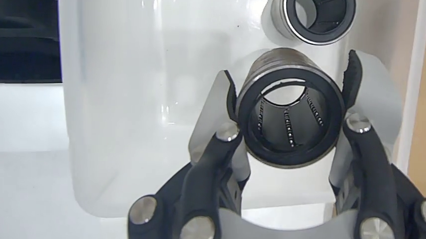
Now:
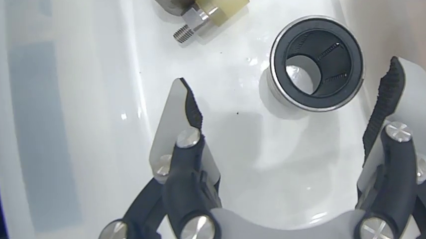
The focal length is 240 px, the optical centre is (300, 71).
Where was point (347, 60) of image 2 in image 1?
[342, 12]
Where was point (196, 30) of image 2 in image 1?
out of view
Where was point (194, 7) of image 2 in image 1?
out of view
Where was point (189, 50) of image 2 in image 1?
out of view
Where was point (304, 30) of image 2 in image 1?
out of view
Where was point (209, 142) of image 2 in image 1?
[209, 41]
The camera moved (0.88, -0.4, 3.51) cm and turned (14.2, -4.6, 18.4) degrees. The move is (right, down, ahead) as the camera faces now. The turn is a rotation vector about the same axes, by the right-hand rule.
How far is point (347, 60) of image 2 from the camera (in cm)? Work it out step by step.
Same point in image 1: (342, 12)
Lens distortion: small
Corrected for the turn = (342, 12) rotated by (-14.2, 4.6, -18.4) degrees = (349, 58)
Parallax in x = 349 - 347 = 2 px, too small to triangulate
Depth by eye ≈ 13.1 cm
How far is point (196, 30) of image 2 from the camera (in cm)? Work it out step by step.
Same point in image 1: out of view, so can't triangulate
Depth by eye ≈ 16.6 cm
